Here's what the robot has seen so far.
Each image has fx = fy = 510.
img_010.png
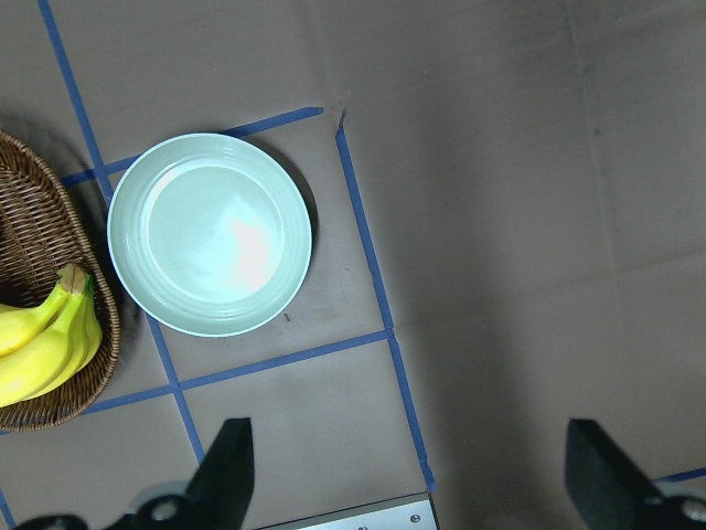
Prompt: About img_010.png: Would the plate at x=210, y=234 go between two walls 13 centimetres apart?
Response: No

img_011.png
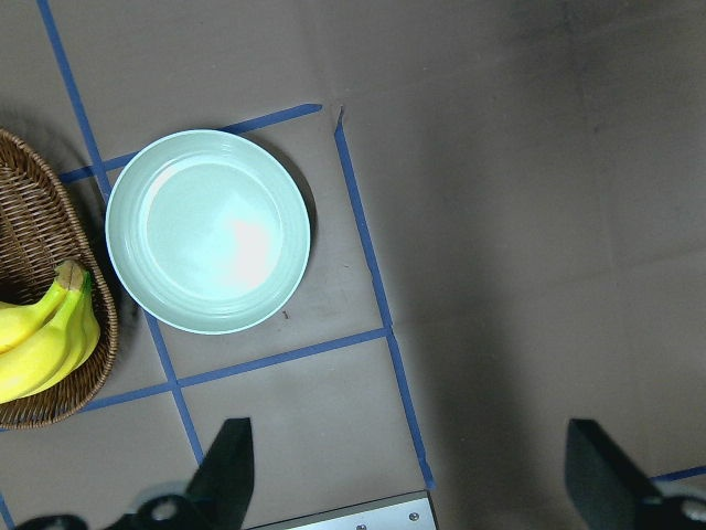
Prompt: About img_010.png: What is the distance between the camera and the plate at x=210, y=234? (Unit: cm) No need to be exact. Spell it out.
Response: Fifty-one centimetres

